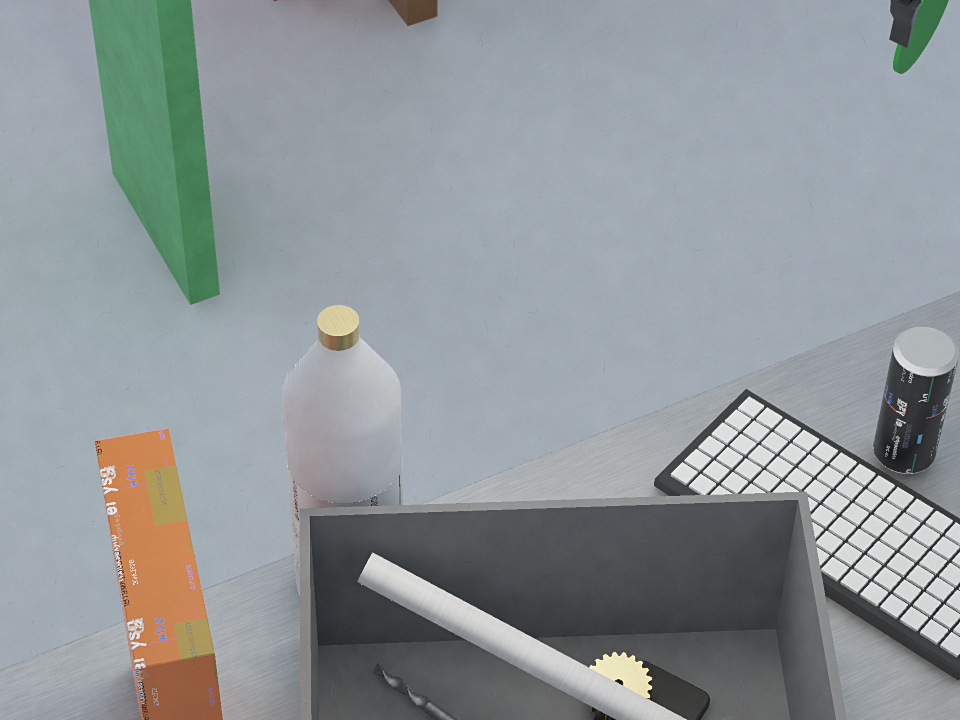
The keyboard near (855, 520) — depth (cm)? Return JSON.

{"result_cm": 205}

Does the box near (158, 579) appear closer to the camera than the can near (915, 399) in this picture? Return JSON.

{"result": true}

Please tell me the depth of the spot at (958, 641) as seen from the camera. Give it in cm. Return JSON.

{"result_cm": 197}

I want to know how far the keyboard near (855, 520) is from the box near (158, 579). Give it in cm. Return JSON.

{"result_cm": 64}

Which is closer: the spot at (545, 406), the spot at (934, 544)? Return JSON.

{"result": "spot at (934, 544)"}

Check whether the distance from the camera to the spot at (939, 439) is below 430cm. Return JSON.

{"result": true}

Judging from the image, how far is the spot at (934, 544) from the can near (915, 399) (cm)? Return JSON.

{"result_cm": 12}

